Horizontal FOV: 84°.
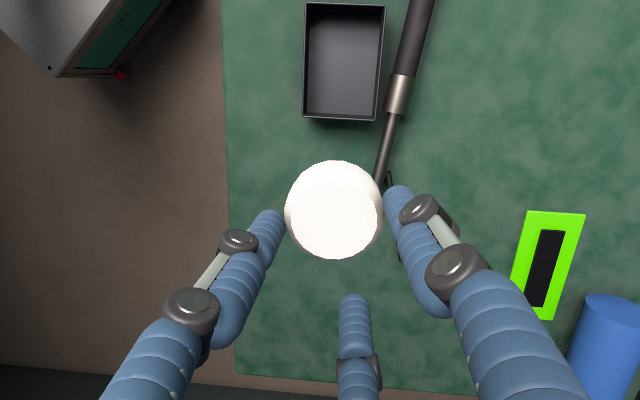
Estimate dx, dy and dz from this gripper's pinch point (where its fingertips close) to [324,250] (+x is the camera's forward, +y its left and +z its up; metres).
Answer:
(0.004, 0.007, 0.003)

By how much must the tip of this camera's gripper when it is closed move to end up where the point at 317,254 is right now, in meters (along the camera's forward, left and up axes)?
(0.005, 0.011, 0.001)

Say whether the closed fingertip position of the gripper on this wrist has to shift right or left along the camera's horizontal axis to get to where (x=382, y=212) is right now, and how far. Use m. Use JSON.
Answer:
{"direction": "right", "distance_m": 0.019}

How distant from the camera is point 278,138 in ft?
1.82

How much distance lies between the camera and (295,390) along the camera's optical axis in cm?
174.7

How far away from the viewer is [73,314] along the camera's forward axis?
1692mm

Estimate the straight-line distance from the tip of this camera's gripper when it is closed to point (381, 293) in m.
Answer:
0.50

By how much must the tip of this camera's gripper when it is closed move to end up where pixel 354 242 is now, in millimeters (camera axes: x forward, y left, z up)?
(2, -7, 7)

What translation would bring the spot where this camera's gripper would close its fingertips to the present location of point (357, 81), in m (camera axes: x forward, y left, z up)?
(0.348, -0.045, 0.198)

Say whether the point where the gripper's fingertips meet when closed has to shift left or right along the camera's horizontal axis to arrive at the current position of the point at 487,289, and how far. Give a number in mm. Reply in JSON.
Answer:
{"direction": "right", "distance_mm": 25}

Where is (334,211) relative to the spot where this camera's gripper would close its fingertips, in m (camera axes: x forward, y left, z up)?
(-0.002, 0.003, 0.021)

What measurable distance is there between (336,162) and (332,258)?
0.151ft

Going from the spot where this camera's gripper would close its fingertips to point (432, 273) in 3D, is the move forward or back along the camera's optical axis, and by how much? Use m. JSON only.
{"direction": "back", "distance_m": 0.077}

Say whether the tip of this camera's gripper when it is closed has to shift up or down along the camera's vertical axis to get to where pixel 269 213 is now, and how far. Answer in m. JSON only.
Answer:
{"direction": "up", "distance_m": 0.020}

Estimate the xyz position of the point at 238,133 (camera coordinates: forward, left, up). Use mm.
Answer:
(556, 128, 104)

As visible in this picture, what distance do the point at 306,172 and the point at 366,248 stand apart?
1.82 inches

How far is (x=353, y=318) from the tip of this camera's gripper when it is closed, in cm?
2.9

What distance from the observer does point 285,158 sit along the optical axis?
1.849 feet

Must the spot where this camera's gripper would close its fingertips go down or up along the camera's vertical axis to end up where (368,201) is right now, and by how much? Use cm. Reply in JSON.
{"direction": "up", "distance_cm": 2.6}

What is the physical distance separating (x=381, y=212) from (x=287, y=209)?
44 mm
